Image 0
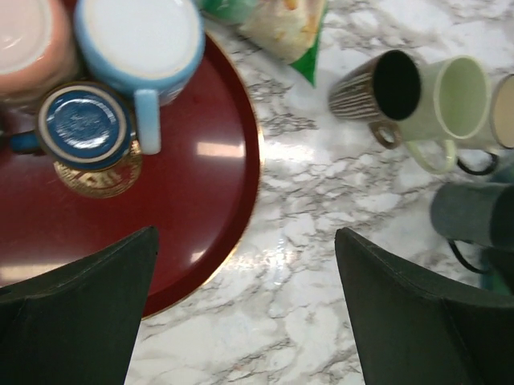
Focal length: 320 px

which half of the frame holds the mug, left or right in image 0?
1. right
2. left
1.
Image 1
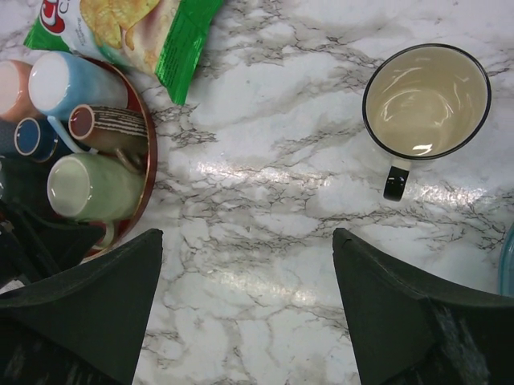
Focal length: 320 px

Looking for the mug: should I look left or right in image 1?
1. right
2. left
1.
